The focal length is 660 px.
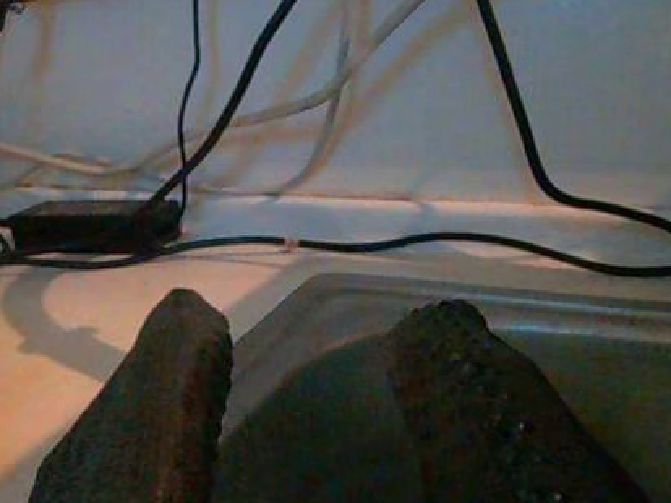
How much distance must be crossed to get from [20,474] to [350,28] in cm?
30.9

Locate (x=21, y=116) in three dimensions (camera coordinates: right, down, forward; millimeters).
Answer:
(-267, -115, 536)

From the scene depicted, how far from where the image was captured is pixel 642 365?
0.34 metres

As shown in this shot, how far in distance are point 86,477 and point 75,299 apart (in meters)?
0.37

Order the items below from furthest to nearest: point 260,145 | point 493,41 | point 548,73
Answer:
1. point 260,145
2. point 548,73
3. point 493,41

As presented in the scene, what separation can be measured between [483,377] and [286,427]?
232 mm

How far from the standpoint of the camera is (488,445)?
0.07 metres

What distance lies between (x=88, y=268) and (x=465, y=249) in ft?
0.86

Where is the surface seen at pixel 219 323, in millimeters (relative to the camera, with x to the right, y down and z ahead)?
(-18, 11, 100)

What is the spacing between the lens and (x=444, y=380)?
84mm

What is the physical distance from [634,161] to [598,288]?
75mm

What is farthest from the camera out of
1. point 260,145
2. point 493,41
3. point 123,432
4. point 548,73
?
point 260,145

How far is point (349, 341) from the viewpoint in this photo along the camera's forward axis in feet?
1.13

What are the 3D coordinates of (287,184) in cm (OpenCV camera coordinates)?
(-3.6, -4.8, 47.4)

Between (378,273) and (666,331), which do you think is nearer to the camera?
(666,331)

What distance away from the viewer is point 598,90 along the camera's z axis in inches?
15.05

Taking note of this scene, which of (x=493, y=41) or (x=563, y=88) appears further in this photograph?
(x=563, y=88)

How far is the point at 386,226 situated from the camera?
17.84 inches

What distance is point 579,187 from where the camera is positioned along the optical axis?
1.327ft

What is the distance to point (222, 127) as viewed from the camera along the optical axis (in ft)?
1.33

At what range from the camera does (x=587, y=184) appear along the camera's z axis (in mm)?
402

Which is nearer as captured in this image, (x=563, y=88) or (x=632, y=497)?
(x=632, y=497)

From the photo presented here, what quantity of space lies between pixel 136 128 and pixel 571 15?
30.8cm
